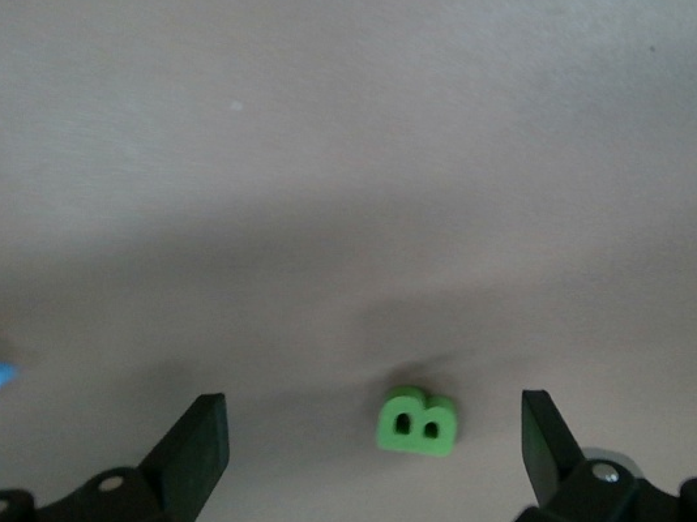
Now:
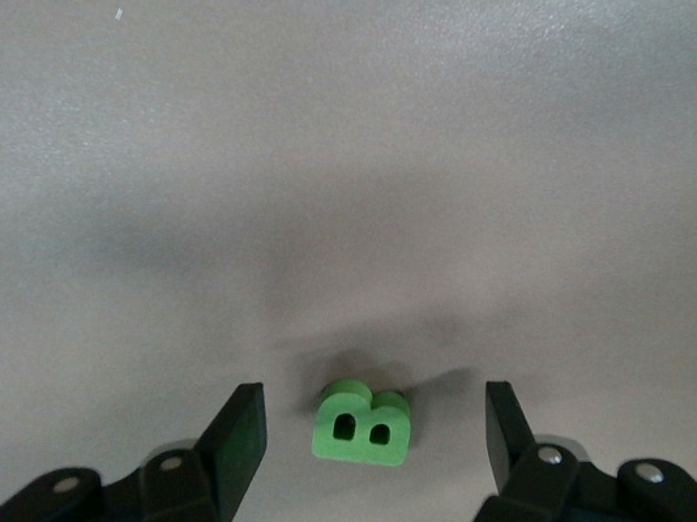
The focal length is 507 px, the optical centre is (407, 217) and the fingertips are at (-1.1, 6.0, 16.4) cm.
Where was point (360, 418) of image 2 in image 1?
[415, 417]
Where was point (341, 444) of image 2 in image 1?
[400, 438]
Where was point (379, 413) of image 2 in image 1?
[430, 412]
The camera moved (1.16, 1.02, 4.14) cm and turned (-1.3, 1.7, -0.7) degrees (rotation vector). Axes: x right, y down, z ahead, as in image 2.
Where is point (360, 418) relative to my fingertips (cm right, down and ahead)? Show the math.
In image 1: (415, 417)
Lens distortion: small
Without the rotation = (415, 417) rotated by (1.3, -1.7, 0.7) degrees = (398, 404)
Shift in x = 398 - 360 = 38 px
Pixels from centre = 398 - 407 = -9 px
Depth = (focal length · move right - pixels from centre · move ahead) / shift = (507 · 1.16 - (-9) · 4.14) / 38 = (588.12 - (-37.26)) / 38 = 625.38 / 38 = 16.5 cm
Right of the camera = (x - centre x) · depth / focal length = (360 - 407) · 16.5 / 507 = -1.5 cm
Down from the camera = (y - centre y) · depth / focal length = (418 - 217) · 16.5 / 507 = 6.5 cm
From the fingertips = (right, down, depth) - fingertips = (-1.5, 6.5, 16.5) - (-1.1, 6.0, 16.4) = (-0.4, 0.5, 0.1) cm
Is that point where the fingertips would close? yes
